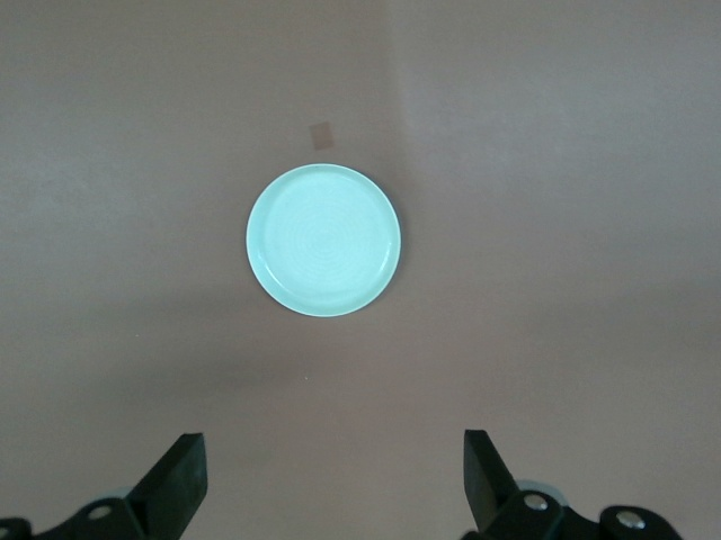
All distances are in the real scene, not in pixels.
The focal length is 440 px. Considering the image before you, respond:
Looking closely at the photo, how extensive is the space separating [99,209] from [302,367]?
317 millimetres

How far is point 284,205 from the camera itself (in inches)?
20.84

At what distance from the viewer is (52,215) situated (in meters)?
0.530

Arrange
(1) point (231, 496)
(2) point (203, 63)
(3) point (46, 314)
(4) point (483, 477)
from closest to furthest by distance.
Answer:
(4) point (483, 477)
(2) point (203, 63)
(3) point (46, 314)
(1) point (231, 496)

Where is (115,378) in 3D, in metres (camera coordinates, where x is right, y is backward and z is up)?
(-0.324, -0.565, -0.135)

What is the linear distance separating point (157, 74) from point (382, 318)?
396 millimetres

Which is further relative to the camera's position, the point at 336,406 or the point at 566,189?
the point at 336,406

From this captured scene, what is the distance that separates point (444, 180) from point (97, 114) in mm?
420

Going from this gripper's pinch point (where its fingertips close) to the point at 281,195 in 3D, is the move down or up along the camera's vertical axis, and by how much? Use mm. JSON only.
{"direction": "up", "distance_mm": 159}

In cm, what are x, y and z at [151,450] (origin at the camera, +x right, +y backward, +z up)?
(-28.6, -58.3, -23.7)

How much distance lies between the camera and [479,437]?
141 mm

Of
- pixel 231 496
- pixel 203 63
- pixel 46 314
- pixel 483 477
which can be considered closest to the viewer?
pixel 483 477

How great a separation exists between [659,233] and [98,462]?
31.13 inches

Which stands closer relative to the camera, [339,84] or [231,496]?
[339,84]

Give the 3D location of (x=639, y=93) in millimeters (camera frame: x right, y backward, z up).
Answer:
(328, -515, 216)

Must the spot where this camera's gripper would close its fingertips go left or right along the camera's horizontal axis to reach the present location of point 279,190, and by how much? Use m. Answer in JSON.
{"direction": "left", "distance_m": 0.091}

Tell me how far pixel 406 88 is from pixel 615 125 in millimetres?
256

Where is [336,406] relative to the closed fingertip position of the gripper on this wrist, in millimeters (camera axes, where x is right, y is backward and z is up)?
(-26, -412, -112)

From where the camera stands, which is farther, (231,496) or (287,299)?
(231,496)

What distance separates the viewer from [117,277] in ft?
1.783

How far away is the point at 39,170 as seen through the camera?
521mm

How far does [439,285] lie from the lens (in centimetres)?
55.2

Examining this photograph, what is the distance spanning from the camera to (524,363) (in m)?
0.570

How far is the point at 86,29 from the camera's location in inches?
19.52

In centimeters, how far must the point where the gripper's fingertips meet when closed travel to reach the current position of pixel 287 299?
39.2

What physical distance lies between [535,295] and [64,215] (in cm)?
59.4

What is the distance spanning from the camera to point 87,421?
1.885 ft
